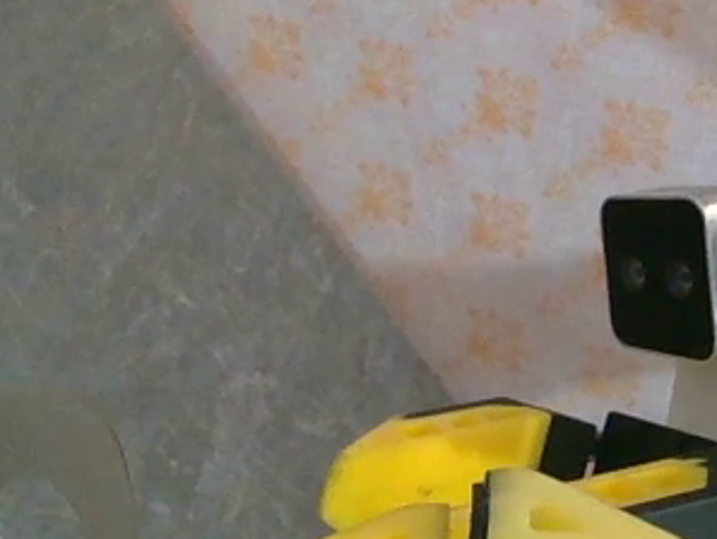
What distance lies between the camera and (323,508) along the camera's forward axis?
22.1 cm

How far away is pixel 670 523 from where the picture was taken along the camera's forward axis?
0.172 m

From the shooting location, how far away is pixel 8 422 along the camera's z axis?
1.496 feet

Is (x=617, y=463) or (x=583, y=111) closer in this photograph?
(x=617, y=463)

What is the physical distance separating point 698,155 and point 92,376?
0.409 metres

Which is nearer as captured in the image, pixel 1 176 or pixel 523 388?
pixel 1 176

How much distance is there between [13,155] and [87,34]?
0.132 meters

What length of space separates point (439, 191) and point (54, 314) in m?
0.315

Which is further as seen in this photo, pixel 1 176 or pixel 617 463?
pixel 1 176

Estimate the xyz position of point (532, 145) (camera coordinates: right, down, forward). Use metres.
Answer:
(0.127, -0.090, 0.674)

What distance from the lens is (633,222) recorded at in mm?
241

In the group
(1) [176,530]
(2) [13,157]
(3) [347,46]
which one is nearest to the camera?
(1) [176,530]

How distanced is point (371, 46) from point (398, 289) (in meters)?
0.194

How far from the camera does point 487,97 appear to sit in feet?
2.214

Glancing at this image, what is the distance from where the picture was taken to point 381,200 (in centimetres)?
74.2

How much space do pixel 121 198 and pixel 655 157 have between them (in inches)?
13.93

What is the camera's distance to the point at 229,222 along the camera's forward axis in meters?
0.639

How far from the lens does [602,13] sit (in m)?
0.618

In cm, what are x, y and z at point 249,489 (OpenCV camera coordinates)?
(-5.8, 11.9, 53.8)

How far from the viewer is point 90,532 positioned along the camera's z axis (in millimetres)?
458

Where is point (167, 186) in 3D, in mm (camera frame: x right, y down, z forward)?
(-120, -54, 612)

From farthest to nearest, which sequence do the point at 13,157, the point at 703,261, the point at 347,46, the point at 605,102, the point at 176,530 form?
the point at 347,46, the point at 605,102, the point at 13,157, the point at 176,530, the point at 703,261

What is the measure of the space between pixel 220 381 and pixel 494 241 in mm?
251
